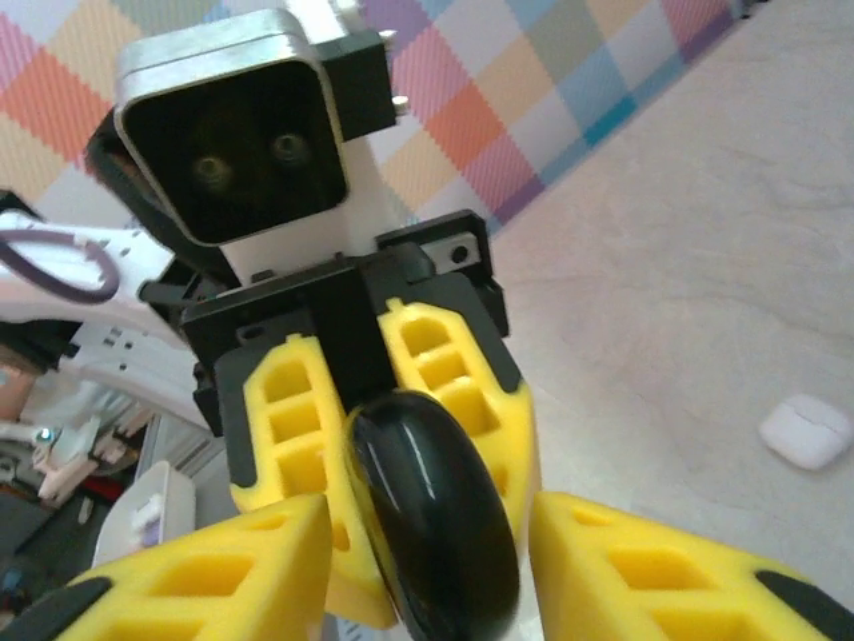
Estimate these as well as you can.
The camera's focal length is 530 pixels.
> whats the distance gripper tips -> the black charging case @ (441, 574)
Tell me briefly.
0.015 metres.
